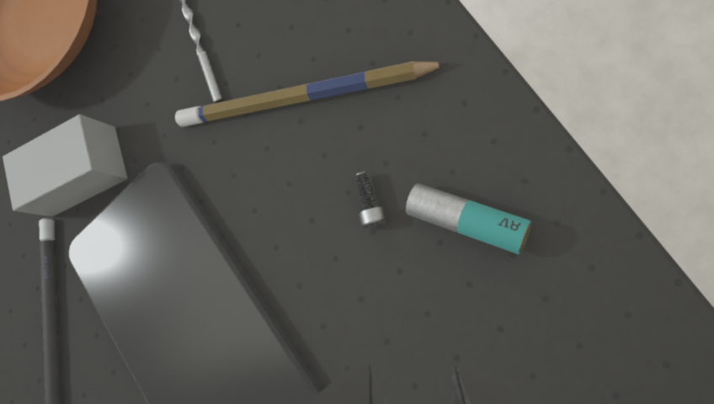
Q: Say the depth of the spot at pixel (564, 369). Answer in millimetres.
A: roughly 249 millimetres
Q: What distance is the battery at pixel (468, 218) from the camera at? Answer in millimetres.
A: roughly 256 millimetres
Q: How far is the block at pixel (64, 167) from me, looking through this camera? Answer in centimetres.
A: roughly 31.9 centimetres
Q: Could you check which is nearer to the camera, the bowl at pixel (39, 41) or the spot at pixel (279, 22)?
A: the spot at pixel (279, 22)
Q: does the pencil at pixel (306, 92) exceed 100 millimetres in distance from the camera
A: yes
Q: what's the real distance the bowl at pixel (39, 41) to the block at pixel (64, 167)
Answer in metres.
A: roughly 0.097 metres
